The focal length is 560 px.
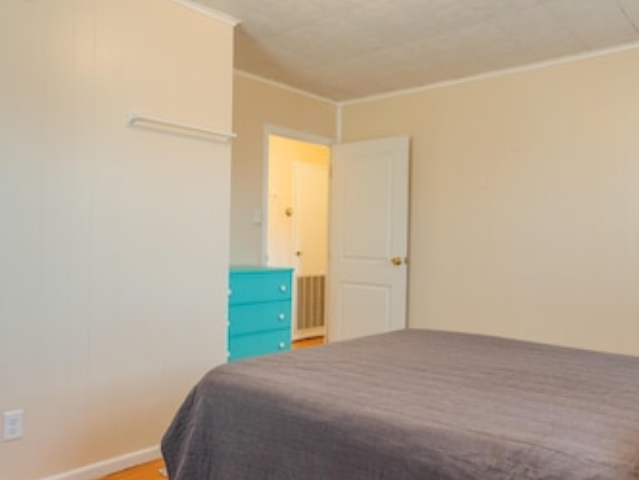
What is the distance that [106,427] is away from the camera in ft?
8.54

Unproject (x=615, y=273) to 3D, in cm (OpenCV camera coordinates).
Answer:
(184, 21, 351)

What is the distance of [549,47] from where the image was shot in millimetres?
3492

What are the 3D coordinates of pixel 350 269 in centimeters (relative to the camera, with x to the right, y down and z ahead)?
(26, 25, 478)

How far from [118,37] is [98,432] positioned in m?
1.82

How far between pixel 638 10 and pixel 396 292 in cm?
247

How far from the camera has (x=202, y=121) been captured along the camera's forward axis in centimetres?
296

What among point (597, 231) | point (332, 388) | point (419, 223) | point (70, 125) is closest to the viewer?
point (332, 388)

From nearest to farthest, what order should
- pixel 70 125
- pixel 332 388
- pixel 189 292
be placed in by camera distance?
pixel 332 388 < pixel 70 125 < pixel 189 292

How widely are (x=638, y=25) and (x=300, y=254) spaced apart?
389 centimetres

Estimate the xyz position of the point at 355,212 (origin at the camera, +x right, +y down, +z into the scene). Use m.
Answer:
(0.31, -0.23, 4.74)

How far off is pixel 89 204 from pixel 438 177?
106 inches

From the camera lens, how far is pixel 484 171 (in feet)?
13.4

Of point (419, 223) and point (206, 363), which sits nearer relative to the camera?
point (206, 363)

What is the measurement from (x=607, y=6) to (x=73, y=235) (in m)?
2.85

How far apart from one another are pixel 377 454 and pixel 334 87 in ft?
11.7

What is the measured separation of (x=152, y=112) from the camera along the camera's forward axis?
2.75m

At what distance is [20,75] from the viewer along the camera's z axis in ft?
7.55

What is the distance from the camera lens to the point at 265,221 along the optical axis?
447cm

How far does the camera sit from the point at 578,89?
3653 millimetres

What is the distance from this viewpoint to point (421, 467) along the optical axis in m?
1.31

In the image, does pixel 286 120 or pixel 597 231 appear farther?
pixel 286 120
